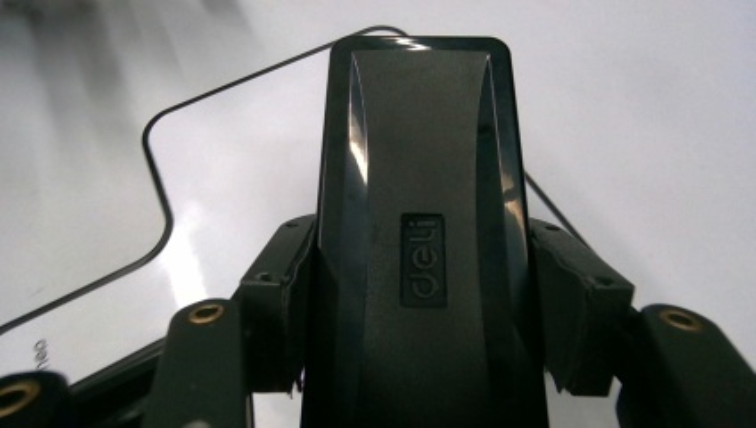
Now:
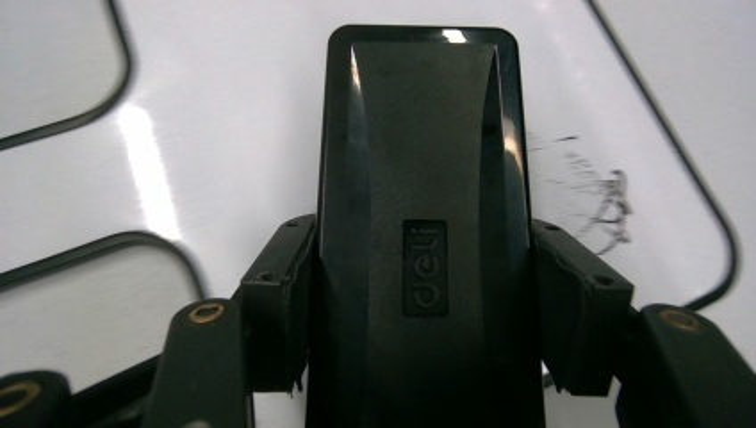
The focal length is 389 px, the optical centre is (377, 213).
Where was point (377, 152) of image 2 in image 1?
moved
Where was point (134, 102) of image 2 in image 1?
[173, 244]
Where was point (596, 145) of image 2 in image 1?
hidden
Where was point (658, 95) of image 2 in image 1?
[546, 174]
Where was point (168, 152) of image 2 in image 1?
[196, 275]
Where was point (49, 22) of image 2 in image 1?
[118, 201]
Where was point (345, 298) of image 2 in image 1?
moved
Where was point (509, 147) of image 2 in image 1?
moved
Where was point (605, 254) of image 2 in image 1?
hidden
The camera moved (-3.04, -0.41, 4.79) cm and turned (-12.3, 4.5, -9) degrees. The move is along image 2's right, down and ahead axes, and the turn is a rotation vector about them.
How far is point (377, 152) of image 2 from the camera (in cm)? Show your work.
Same point in image 1: it moved, so can't triangulate
Estimated depth ≈ 8.0 cm
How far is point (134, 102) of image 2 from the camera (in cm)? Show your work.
Same point in image 1: (173, 244)
Lens distortion: small
Without the rotation = (173, 244) rotated by (12.3, -4.5, 9) degrees = (133, 123)
Parallax in y = 123 − 102 = 21 px
Pixels from centre = 123 − 213 = -90 px
Depth = (focal length × move down − pixels from centre × move ahead) / parallax = (389 × (-0.41) − (-90) × 4.79) / 21 = (-159.49 − (-431.1)) / 21 = 271.61 / 21 = 12.9 cm
